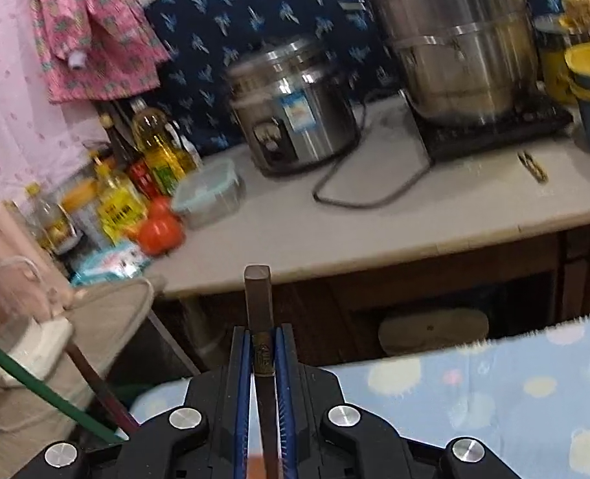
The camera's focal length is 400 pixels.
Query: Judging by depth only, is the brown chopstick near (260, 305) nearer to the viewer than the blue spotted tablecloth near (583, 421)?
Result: Yes
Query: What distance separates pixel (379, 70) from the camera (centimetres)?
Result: 97.1cm
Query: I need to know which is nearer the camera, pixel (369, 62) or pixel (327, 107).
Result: Pixel (327, 107)
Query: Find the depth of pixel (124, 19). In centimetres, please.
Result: 85.3cm
